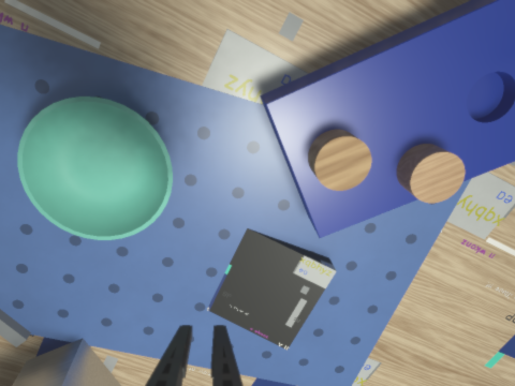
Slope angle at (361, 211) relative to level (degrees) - 0°
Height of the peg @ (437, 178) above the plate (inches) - 0.8 inches
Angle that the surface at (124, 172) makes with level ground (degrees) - 0°
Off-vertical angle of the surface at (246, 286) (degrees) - 76°
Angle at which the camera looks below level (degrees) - 67°
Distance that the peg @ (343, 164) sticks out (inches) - 0.7 inches
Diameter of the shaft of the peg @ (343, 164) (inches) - 1.3 inches
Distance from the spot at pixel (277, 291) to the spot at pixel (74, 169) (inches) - 7.2 inches
